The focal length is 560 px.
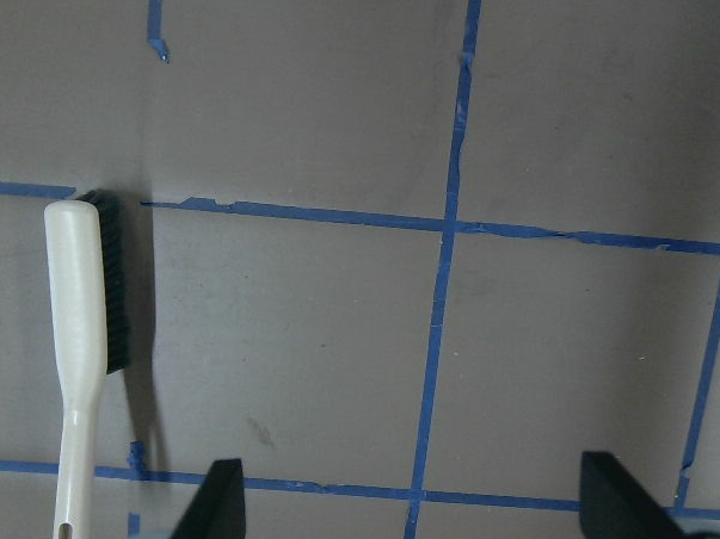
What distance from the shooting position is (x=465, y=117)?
0.437 meters

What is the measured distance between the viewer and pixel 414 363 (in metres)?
0.472

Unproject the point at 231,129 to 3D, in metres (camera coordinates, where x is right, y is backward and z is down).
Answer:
(-0.102, -0.439, -0.111)

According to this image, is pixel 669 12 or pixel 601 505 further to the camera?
pixel 669 12

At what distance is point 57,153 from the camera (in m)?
0.442

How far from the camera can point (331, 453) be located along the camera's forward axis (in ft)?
1.593

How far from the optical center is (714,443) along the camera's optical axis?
0.485 m

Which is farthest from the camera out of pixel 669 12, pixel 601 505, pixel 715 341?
pixel 715 341

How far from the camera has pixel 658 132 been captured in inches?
17.30

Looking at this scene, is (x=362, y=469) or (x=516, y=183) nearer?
(x=516, y=183)

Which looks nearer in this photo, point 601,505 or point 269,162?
point 601,505

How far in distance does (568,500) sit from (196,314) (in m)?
0.366

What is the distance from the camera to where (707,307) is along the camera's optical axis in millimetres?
464

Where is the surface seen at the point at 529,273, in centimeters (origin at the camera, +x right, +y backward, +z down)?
(14.0, -45.9, 0.3)

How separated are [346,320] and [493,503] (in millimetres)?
214

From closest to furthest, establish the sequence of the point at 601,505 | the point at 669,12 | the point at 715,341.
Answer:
the point at 601,505, the point at 669,12, the point at 715,341

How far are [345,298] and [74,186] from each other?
235 millimetres

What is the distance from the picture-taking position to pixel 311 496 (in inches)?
19.38

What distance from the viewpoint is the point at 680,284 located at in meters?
0.460

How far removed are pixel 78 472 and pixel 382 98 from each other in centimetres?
36.4

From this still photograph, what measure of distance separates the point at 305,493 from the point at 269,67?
361 millimetres

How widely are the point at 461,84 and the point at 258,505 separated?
1.304 feet

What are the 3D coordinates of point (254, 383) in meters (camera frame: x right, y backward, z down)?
(-0.090, -0.475, 0.097)
